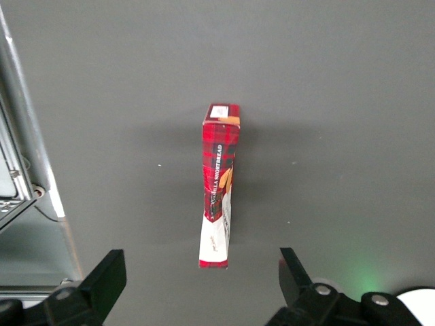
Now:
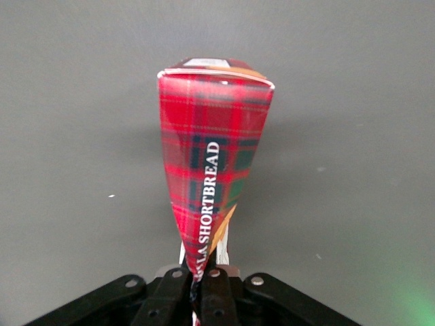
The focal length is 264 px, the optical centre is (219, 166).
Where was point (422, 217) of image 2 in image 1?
[358, 202]
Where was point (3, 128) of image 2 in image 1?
[105, 118]
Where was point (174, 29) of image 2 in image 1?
[214, 72]
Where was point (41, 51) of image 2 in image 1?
[136, 77]
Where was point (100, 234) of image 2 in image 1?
[149, 190]
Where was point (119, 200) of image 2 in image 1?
[165, 168]
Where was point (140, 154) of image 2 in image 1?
[183, 141]
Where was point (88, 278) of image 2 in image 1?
[136, 219]
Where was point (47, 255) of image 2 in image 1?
[113, 200]
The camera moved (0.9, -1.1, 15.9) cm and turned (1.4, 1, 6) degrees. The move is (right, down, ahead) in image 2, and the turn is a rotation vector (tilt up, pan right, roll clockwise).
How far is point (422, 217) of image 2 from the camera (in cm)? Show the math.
Match in image 1: (358, 202)
Lens distortion: small
With the camera's turn undone = (358, 202) rotated by (-1.4, -1, -6) degrees = (356, 194)
Shift in x = 356 - 422 = -66 px
Pixels from centre = 356 - 219 = 137 px
Depth = (focal length × move right - pixels from centre × move ahead) / shift = (264 × 0.9 - 137 × 15.9) / (-66) = (237.6 - 2178.3) / (-66) = -1940.7 / (-66) = 29.4 cm
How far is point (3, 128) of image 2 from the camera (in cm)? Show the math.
Match in image 1: (105, 118)
Lens distortion: small
With the camera's turn undone = (105, 118) rotated by (-1.4, -1, -6) degrees = (96, 137)
Shift in x = 96 - 3 = 93 px
Pixels from centre = 96 - 219 = -123 px
Depth = (focal length × move right - pixels from centre × move ahead) / shift = (264 × 0.9 - (-123) × 15.9) / 93 = (237.6 - (-1955.7)) / 93 = 2193.3 / 93 = 23.6 cm
